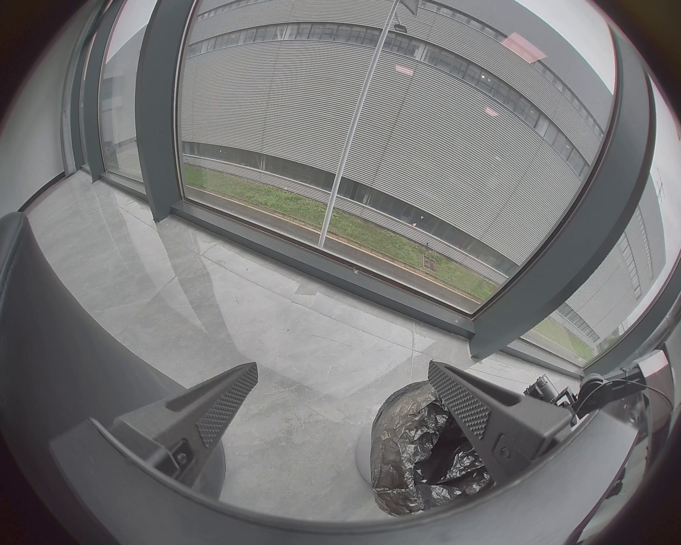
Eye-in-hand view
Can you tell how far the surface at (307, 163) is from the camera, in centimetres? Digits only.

46.2

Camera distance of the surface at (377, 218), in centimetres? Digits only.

51.5

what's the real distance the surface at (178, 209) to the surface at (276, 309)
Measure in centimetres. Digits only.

67.2

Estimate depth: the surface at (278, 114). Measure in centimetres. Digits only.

38.6

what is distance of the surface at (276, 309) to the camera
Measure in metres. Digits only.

0.506

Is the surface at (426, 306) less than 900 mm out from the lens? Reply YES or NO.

YES

